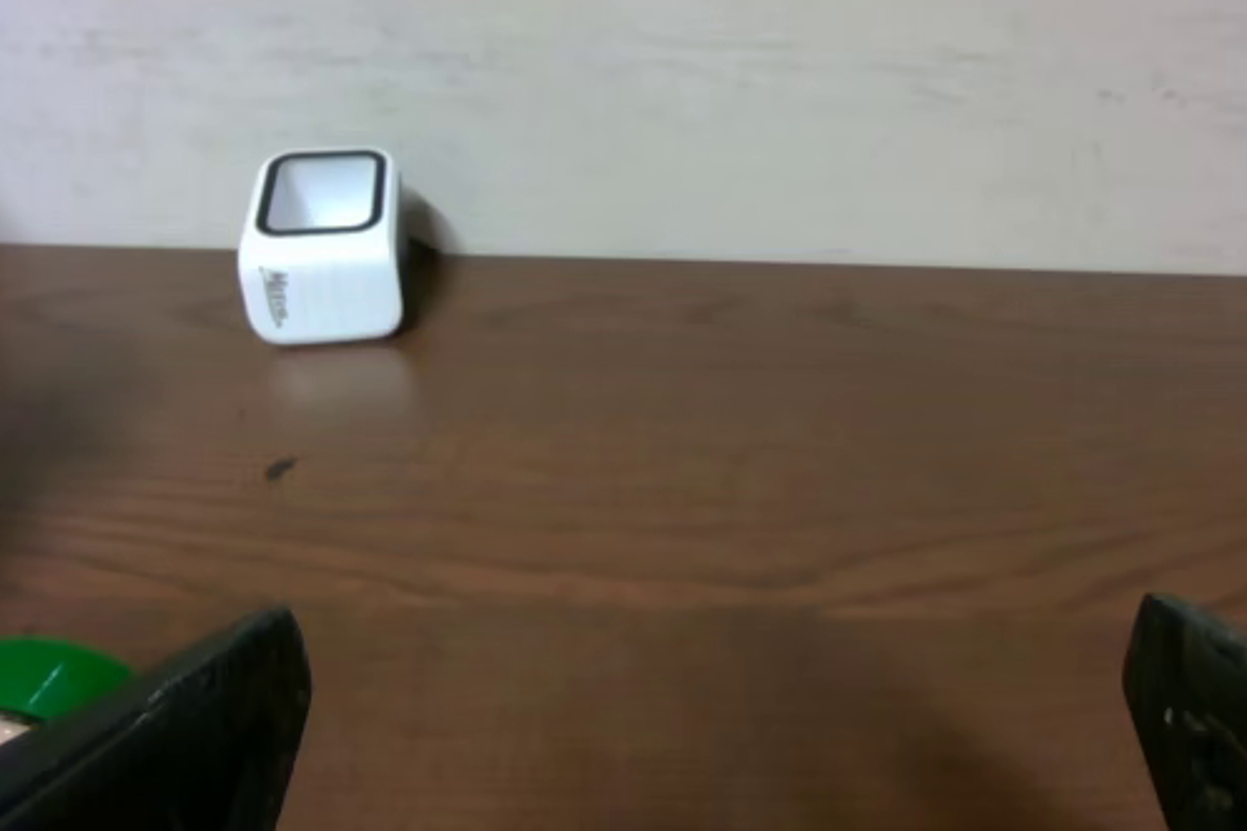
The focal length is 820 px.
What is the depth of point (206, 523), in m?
0.353
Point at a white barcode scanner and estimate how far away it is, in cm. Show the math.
Location: (322, 239)
Endpoints: (239, 246), (402, 246)
Apparent span = 402 - 239 = 163 px
Physical span ≈ 9.0 cm
Depth = focal length × physical span / apparent span = 820 × 9.0 / 163 = 45.3 cm
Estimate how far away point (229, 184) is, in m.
0.591
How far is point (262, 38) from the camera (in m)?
0.540
